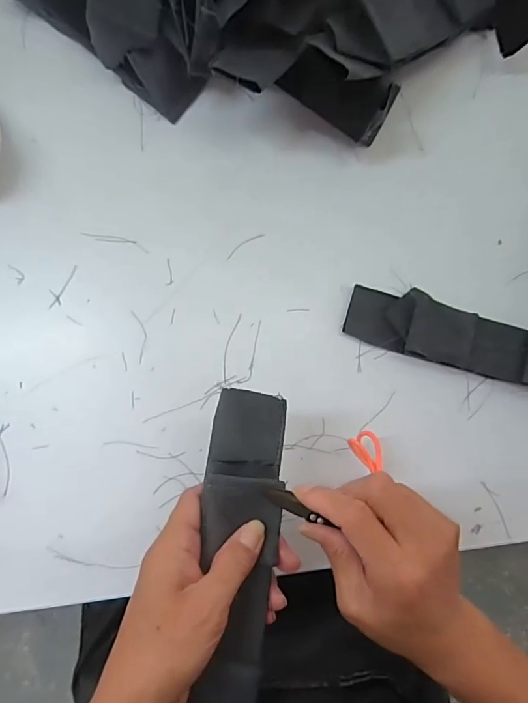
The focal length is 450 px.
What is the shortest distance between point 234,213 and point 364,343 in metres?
0.150

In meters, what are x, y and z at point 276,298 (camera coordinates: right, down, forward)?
(0.010, -0.042, 0.373)

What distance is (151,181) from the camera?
380 millimetres

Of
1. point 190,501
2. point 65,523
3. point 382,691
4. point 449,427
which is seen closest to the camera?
point 190,501

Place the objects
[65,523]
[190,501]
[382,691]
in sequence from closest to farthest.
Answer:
[190,501] → [382,691] → [65,523]

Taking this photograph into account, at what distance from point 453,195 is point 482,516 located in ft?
0.913

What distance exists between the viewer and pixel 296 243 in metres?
0.381

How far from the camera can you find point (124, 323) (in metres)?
0.359

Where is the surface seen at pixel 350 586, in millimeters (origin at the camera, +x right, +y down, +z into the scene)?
(47, 129, 233)

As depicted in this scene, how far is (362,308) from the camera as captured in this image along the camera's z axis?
0.371 metres

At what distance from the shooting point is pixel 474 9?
0.397 metres

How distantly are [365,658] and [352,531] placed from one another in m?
0.153

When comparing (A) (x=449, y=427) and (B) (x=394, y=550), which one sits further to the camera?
(A) (x=449, y=427)

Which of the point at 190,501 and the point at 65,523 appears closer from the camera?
the point at 190,501

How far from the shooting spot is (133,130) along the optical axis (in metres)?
0.381

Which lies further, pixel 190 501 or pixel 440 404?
pixel 440 404

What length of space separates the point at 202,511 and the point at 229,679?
93 mm

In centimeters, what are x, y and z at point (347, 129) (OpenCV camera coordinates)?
(6.5, -16.9, 36.5)

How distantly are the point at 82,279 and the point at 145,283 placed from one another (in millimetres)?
47

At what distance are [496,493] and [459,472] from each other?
0.120ft

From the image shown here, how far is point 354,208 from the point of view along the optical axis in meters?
0.390

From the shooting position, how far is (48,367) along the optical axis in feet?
1.147

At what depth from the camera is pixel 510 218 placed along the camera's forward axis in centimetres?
40.5
